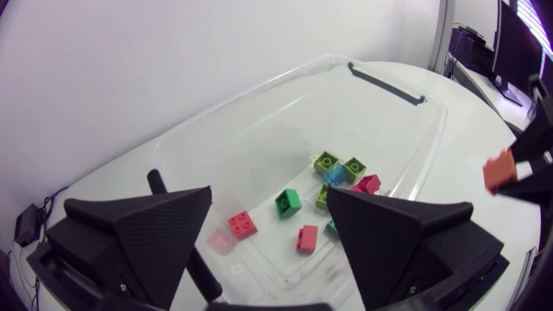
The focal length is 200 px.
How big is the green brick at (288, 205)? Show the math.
Physical span ≈ 3.8 cm
Endpoints: (283, 190), (291, 215)
Span in the image = √((291 - 283)² + (215 - 190)²) = 26 px
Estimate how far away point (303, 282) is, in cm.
20.7
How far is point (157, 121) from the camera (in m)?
0.439
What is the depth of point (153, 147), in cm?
15.8
